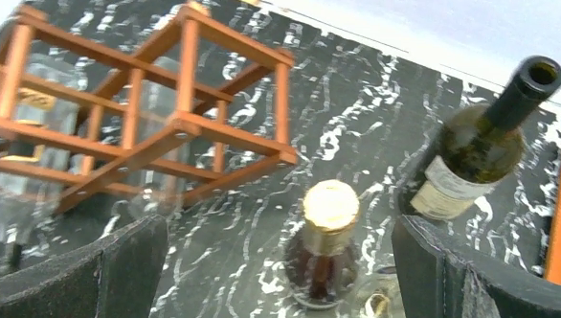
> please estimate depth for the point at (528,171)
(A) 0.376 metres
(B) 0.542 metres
B
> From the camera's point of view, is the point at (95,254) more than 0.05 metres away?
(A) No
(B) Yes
B
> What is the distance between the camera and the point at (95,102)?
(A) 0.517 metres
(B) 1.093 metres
A
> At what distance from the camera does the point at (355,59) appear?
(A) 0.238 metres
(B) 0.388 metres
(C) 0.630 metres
C
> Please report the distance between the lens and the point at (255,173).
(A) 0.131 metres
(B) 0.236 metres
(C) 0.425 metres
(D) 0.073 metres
C
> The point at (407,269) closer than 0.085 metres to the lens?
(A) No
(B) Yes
A
